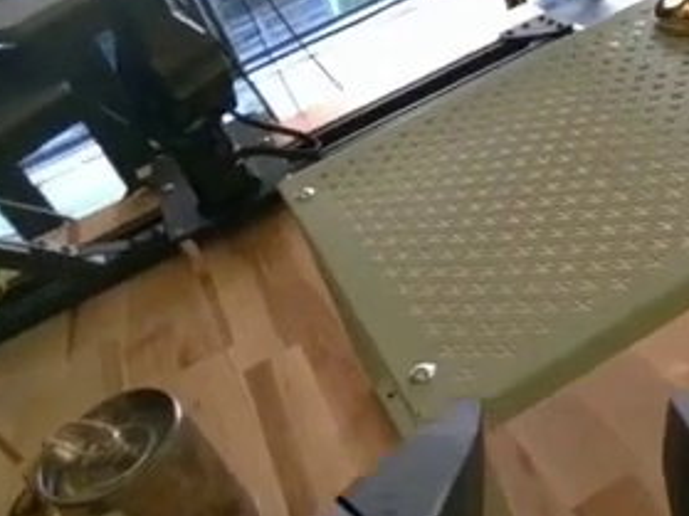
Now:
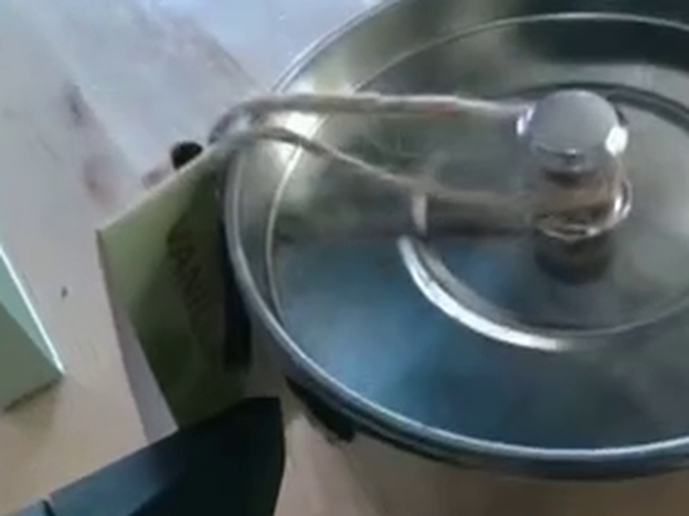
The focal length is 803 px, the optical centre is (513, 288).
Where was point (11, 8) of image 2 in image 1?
hidden
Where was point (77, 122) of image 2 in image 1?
[525, 469]
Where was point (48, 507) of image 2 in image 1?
on the gripper
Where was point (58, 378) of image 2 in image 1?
out of view
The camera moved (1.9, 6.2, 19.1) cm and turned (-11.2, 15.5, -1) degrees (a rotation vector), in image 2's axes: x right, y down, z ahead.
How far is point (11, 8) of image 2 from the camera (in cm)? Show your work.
In image 1: hidden, so can't triangulate
Depth ≈ 28.3 cm
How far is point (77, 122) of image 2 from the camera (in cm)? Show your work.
In image 1: (525, 469)
Lens distortion: small
With the camera's turn undone = (525, 469) rotated by (11.2, -15.5, 1) degrees = (303, 310)
Parallax in x = 303 − 77 = 226 px
Pixels from centre = 303 − 513 = -210 px
Depth = (focal length × move right − pixels from centre × move ahead) / parallax = (803 × 1.9 − (-210) × 19.1) / 226 = (1525.7 − (-4011)) / 226 = 5536.7 / 226 = 24.5 cm
